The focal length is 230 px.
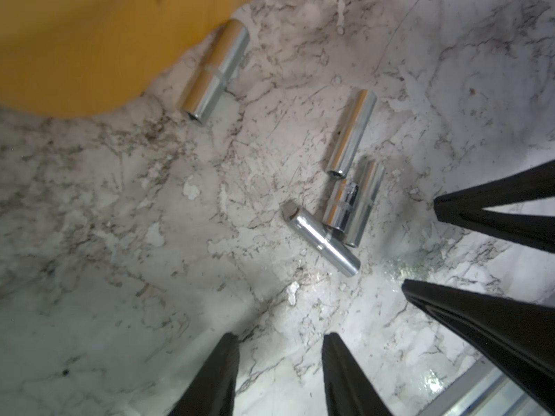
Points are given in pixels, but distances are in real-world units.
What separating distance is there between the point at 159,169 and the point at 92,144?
0.085 ft

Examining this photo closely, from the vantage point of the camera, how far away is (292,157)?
12.0 centimetres

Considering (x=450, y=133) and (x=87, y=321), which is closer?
(x=87, y=321)

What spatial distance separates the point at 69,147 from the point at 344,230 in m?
0.124

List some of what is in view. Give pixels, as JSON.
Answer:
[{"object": "yellow storage box", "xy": [63, 54]}]

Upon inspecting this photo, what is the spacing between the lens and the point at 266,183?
11.6 centimetres

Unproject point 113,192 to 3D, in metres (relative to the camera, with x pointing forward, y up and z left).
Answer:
(0.096, 0.006, 0.068)

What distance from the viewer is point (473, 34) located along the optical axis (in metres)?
0.159

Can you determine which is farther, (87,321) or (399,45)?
(399,45)

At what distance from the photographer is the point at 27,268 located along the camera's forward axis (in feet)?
0.287

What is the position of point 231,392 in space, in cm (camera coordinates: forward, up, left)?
(8.4, -6.4, 1.7)

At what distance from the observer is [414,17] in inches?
5.64

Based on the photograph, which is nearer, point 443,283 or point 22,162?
point 22,162

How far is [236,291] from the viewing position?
0.112 m

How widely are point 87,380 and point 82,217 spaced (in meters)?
0.063

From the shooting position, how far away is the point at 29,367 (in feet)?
0.288

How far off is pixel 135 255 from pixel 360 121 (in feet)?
0.402

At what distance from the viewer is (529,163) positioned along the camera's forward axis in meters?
0.181
